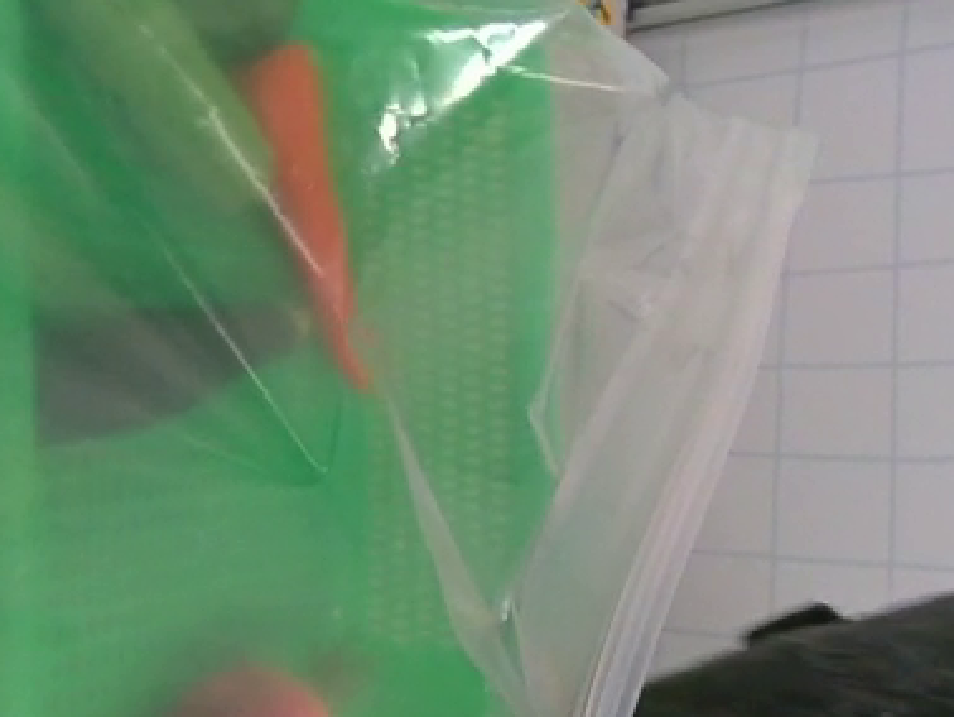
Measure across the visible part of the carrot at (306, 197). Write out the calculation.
Physical span ≈ 11.7 cm
Endpoints: (277, 50), (339, 362)
Apparent span = √((339 - 277)² + (362 - 50)²) = 318 px
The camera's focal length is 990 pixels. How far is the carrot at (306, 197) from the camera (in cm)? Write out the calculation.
Distance = focal length · physical span / apparent span = 990 · 11.7 / 318 = 36.4 cm
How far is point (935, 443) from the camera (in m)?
0.714
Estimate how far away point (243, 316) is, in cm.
36.5
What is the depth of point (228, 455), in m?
0.360
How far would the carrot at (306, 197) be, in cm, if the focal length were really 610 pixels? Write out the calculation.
Distance = focal length · physical span / apparent span = 610 · 11.7 / 318 = 22.4 cm
